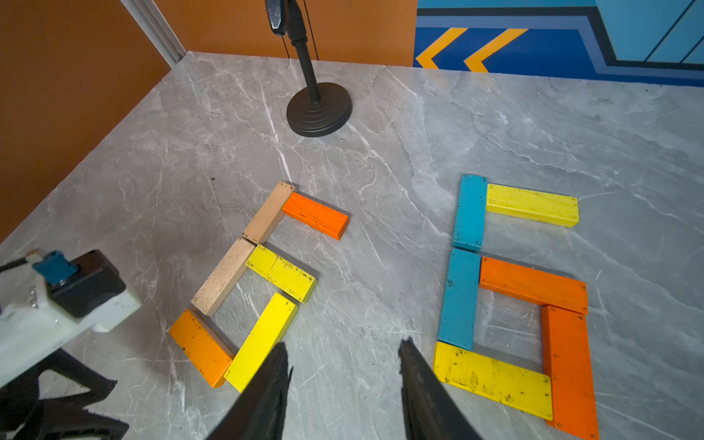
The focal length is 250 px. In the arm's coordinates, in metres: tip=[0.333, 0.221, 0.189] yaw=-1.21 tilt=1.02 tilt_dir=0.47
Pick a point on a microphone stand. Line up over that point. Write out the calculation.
Microphone stand: pixel (319, 111)
Going straight down, the gripper lands at: (377, 368)
Gap right in the image ≈ -0.070 m
Gap up in the image ≈ 0.344 m
Image right, in the arm's axes = (cos(yaw), sin(yaw)) = (cos(-1.21), sin(-1.21)) = (0.353, -0.936)
Image up, in the arm's axes = (-sin(yaw), cos(yaw)) = (0.936, 0.353)
Move = gap right × image right + gap up × image up = -0.070 × (0.353, -0.936) + 0.344 × (0.936, 0.353) = (0.297, 0.187) m
Target = tip + move = (0.333, 0.221) + (0.297, 0.187) = (0.630, 0.408) m
Distance to move = √(0.297² + 0.187²) = 0.351 m
Lined up already (within 0.02 m)? 0.351 ≥ 0.02, so no
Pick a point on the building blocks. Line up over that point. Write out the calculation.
Building blocks: pixel (223, 275)
Going straight down, the gripper lands at: (377, 368)
Gap right in the image ≈ -0.183 m
Gap up in the image ≈ 0.092 m
Image right, in the arm's axes = (cos(yaw), sin(yaw)) = (cos(-1.21), sin(-1.21)) = (0.353, -0.936)
Image up, in the arm's axes = (-sin(yaw), cos(yaw)) = (0.936, 0.353)
Move = gap right × image right + gap up × image up = -0.183 × (0.353, -0.936) + 0.092 × (0.936, 0.353) = (0.022, 0.204) m
Target = tip + move = (0.333, 0.221) + (0.022, 0.204) = (0.355, 0.425) m
Distance to move = √(0.022² + 0.204²) = 0.205 m
Lined up already (within 0.02 m)? 0.205 ≥ 0.02, so no
